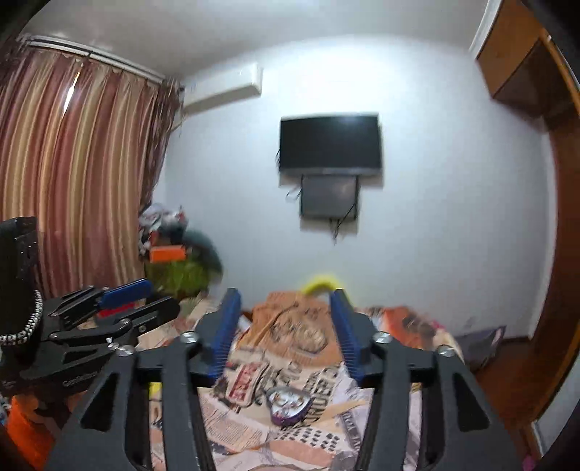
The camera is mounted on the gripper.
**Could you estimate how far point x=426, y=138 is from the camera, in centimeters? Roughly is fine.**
122cm.

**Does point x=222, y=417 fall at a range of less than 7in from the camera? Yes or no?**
No.

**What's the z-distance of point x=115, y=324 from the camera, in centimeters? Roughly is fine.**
11cm.

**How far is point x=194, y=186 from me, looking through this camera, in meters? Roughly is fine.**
1.95m.

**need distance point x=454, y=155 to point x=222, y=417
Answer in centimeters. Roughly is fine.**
184cm.

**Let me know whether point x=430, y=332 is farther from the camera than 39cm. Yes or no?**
Yes.

